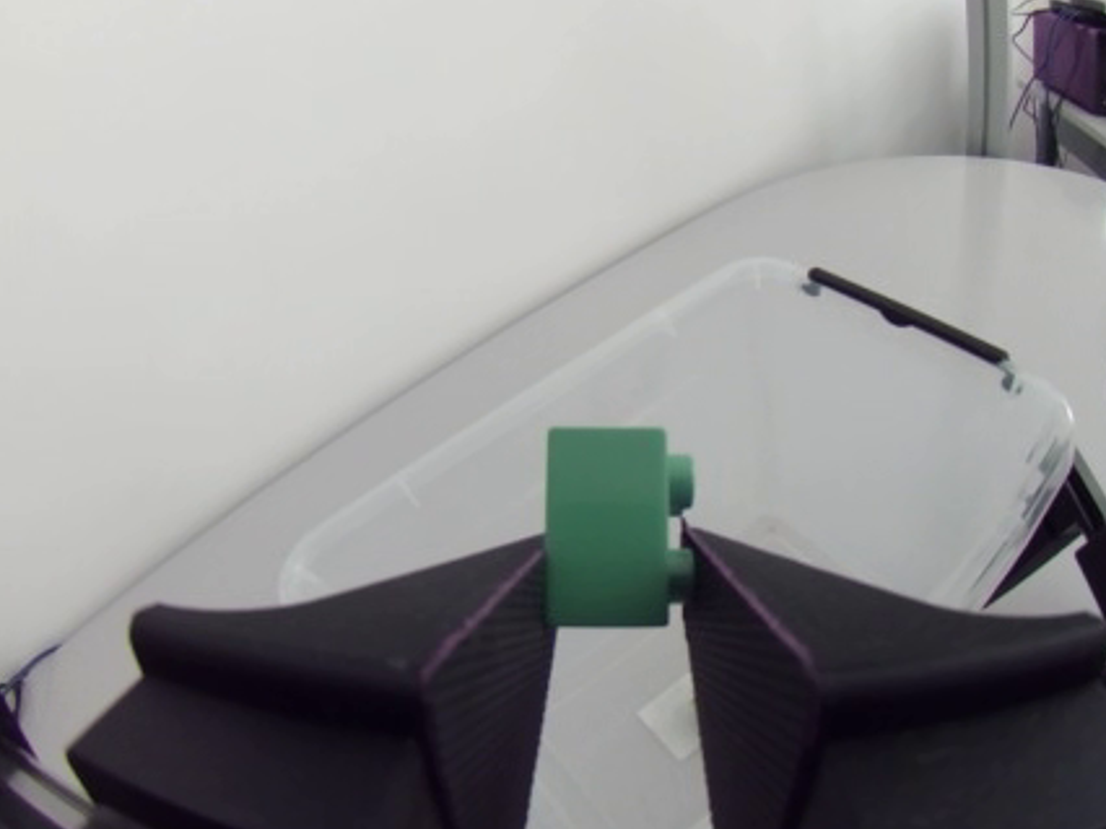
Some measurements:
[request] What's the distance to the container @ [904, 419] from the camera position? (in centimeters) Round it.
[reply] 26 cm.
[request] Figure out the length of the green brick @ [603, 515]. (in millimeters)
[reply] 34 mm.
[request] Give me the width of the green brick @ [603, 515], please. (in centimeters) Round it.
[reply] 2 cm.
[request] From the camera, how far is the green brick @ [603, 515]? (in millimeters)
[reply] 97 mm.
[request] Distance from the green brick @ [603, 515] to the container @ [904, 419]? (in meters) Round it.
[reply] 0.21 m.
